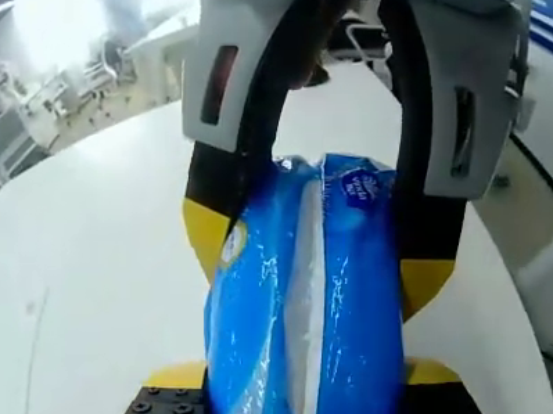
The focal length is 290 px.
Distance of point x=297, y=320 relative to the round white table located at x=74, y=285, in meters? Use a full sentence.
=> Measured in 3D, the distance from the round white table located at x=74, y=285 to point x=297, y=320 is 0.37 m.
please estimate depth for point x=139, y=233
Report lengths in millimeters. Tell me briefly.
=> The camera is separated from point x=139, y=233 by 348 mm.
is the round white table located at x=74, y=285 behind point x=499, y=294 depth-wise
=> yes
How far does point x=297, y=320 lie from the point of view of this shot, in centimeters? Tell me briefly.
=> Measured from the camera, point x=297, y=320 is 8 cm away.
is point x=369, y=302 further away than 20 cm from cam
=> no
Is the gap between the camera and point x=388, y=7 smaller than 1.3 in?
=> no
